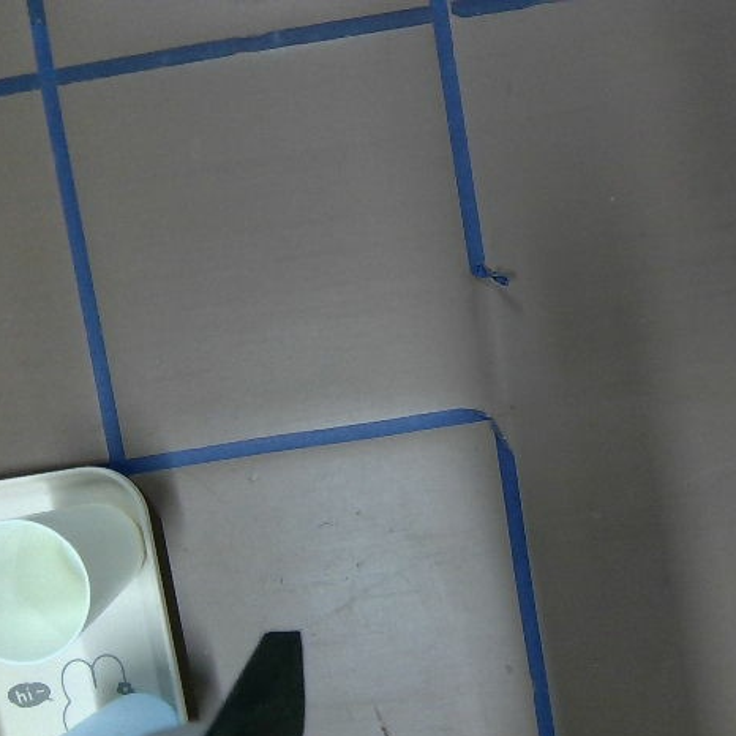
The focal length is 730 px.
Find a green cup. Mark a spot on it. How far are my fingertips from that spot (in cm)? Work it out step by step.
Where the fingertips would meet: pixel (533, 644), depth ≈ 16.0 cm
Green cup: pixel (24, 583), depth ≈ 44.5 cm
Forward = object depth − fingertip depth = 44.5 − 16.0 = 28.5 cm
Right of the fingertips ≈ -28.8 cm
Down from the fingertips ≈ 6.5 cm
Straight-line distance = √(forward² + right² + down²) = √(28.5² + (-28.8)² + 6.5²) = 41.0 cm
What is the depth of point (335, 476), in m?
0.46
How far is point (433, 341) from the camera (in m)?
0.45
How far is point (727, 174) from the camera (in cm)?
43.8
